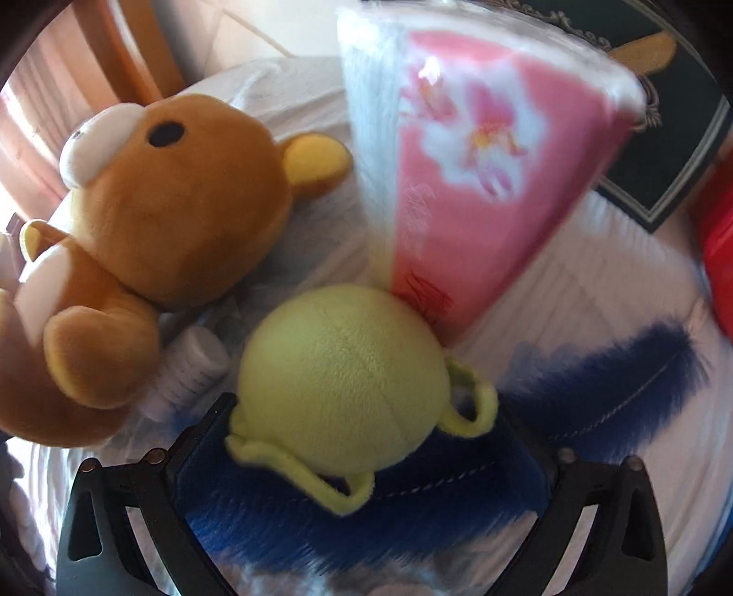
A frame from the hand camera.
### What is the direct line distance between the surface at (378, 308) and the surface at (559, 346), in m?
0.100 metres.

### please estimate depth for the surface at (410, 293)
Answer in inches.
3.1 inches.

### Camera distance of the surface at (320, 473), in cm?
7.0 centimetres.

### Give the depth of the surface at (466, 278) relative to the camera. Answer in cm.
6.1 centimetres.

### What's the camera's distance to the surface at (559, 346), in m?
0.112 metres.

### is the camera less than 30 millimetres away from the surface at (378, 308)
Nope.

